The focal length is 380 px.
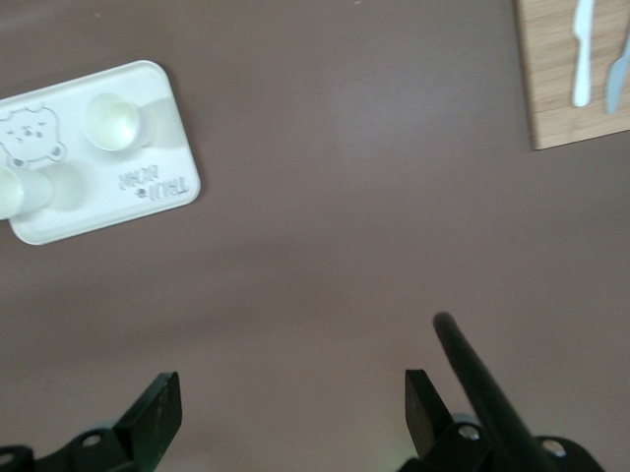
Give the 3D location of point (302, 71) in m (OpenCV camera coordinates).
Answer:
(-0.022, -0.251, 0.573)

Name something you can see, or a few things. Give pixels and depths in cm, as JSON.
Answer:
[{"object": "tray", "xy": [90, 210], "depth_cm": 60.5}]

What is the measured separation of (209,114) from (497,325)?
22.96 inches

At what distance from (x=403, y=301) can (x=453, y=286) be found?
0.283 ft

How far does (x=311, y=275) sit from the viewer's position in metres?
0.626

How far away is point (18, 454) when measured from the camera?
97mm

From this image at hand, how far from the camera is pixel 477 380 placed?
0.374 ft

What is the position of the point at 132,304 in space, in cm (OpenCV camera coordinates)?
(-30.9, 11.2, 63.3)

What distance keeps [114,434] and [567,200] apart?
0.687m

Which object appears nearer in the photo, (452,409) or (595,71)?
(595,71)

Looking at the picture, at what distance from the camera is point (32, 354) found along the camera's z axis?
25.51 inches

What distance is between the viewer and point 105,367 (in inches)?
25.65

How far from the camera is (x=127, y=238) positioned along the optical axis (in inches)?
24.19

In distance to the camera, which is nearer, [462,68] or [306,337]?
[462,68]

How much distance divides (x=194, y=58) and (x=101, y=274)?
0.377 m

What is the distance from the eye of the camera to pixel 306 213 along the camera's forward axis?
1.997 feet

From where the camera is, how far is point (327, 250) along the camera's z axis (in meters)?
0.619

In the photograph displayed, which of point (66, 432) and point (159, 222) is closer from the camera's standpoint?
point (159, 222)
